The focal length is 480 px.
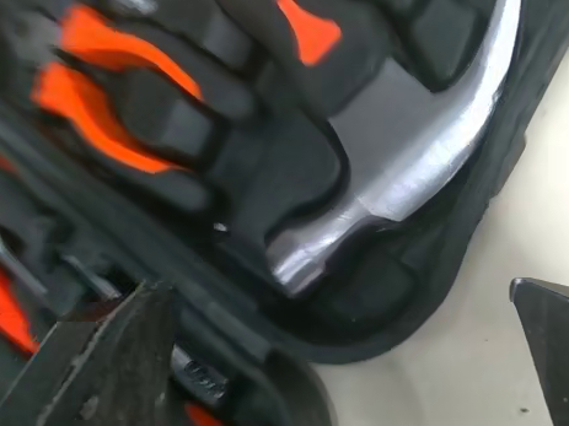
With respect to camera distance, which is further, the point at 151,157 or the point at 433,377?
the point at 151,157

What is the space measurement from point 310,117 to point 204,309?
0.07m

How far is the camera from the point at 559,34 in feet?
0.36

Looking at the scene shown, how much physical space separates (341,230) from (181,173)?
2.59 inches

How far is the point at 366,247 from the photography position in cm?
13.4

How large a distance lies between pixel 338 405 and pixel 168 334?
0.258 feet

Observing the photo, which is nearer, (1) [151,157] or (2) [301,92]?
(2) [301,92]

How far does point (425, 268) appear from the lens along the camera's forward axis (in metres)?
0.13

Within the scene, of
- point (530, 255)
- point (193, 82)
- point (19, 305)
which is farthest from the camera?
point (19, 305)

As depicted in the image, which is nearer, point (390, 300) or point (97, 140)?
point (390, 300)

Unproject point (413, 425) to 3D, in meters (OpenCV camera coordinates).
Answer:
(0.039, 0.064, 0.140)

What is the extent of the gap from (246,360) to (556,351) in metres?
0.09

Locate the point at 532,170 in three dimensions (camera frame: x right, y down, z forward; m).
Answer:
(0.070, -0.012, 0.132)

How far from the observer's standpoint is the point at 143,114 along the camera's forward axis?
0.18 meters

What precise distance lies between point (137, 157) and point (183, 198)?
25mm

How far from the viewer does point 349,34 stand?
13.6cm

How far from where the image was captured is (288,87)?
15.2 cm

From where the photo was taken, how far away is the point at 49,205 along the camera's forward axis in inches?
8.16

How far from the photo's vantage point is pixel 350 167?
134 millimetres

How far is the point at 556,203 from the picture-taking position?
0.13 m

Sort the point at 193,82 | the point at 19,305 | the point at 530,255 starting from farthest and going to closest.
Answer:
the point at 19,305
the point at 193,82
the point at 530,255

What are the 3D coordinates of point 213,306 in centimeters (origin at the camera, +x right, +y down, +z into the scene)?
(-2.2, 2.9, 15.2)

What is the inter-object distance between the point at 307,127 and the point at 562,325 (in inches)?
3.65
